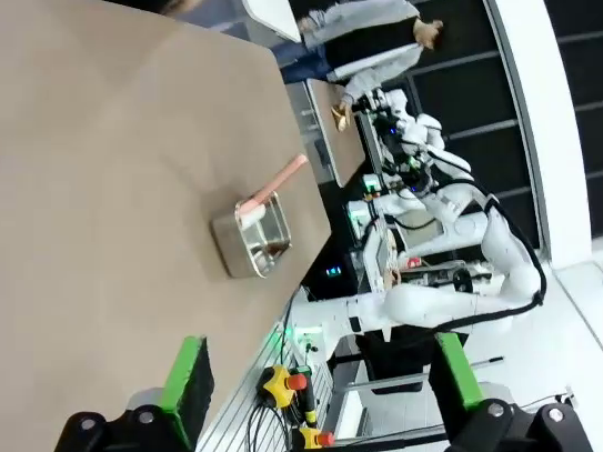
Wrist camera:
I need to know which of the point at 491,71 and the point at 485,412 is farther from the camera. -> the point at 491,71
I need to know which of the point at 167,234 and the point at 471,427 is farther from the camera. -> the point at 167,234
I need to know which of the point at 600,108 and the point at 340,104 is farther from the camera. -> the point at 600,108
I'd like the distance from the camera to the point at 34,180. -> 12.9 inches
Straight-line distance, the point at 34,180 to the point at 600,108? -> 176.8 inches
